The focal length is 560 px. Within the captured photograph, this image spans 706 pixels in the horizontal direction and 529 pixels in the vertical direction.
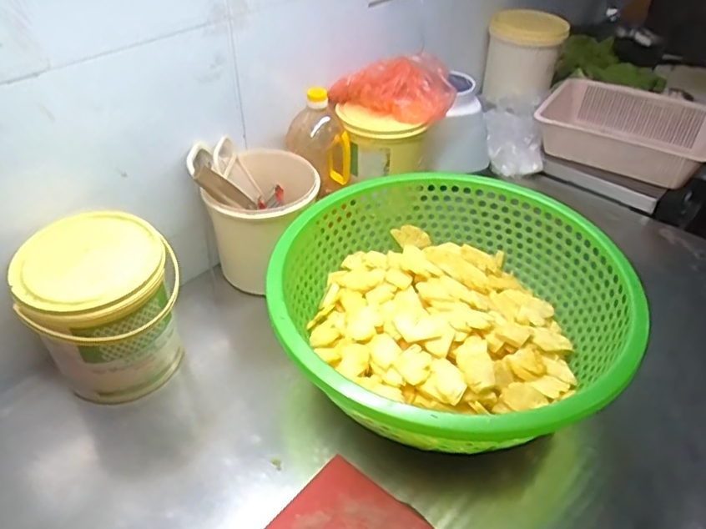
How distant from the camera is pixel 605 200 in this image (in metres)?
1.127

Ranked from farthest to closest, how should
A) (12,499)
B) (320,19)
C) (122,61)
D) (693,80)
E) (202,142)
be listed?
(693,80) → (320,19) → (202,142) → (122,61) → (12,499)

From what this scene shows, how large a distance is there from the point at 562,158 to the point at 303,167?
57.5 centimetres

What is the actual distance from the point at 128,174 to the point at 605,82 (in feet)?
3.266

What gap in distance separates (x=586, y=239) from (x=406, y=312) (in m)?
0.277

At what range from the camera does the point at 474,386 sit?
0.657 m

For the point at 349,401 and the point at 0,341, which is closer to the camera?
the point at 349,401

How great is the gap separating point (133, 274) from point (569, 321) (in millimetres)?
605

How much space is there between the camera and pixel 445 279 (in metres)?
0.848

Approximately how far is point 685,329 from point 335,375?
61.0 centimetres

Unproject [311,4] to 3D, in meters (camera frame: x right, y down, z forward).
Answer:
(-0.077, -0.485, 1.047)

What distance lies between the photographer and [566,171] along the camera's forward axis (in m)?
1.164

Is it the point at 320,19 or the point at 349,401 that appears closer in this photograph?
the point at 349,401

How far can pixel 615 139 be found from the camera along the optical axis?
1.098m

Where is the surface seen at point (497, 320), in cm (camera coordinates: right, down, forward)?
(20.4, 7.9, 79.2)

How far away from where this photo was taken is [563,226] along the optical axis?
819 millimetres

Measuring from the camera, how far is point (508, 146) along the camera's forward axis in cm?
117.7

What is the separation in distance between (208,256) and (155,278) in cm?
21.7

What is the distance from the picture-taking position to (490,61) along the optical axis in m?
1.297

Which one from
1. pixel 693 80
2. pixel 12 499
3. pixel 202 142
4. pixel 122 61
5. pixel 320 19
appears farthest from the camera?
pixel 693 80

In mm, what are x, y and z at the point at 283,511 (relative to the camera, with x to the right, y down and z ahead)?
(-78, 277, 631)

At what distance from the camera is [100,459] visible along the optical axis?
69.8 cm

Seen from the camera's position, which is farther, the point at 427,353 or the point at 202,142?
the point at 202,142
